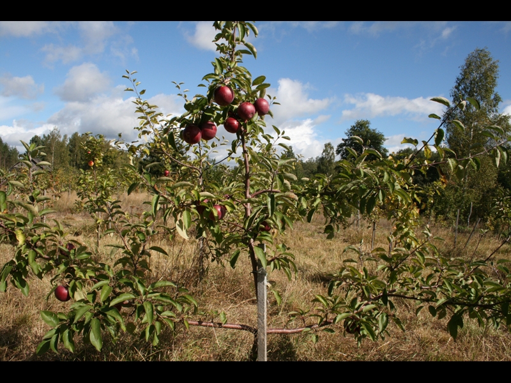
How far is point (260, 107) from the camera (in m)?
1.48
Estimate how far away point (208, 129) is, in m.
1.46
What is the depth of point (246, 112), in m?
1.39
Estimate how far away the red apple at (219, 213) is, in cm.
135.9
